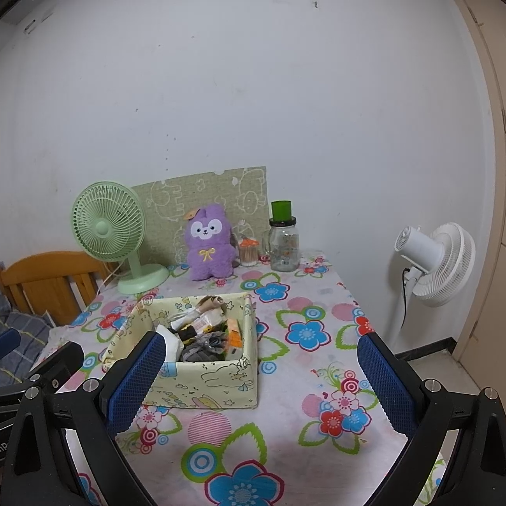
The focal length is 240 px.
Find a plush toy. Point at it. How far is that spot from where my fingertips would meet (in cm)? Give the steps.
Where the fingertips would meet: at (262, 332), depth ≈ 12.9 cm
Plush toy: at (211, 253), depth ≈ 63.3 cm
Ahead = object depth - fingertip depth = 63.3 - 12.9 = 50.4 cm
Right of the fingertips ≈ -13.2 cm
Down from the fingertips ≈ -7.0 cm
Straight-line distance = sqrt(ahead^2 + right^2 + down^2) = sqrt(50.4^2 + (-13.2)^2 + (-7.0)^2) = 52.6 cm
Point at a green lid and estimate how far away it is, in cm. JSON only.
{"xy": [281, 208], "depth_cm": 59.1}
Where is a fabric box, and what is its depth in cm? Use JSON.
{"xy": [227, 383], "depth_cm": 25.2}
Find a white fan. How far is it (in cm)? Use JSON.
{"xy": [441, 257], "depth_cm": 58.8}
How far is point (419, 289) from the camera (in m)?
0.65
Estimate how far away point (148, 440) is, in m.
0.23
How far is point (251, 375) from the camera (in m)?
0.25
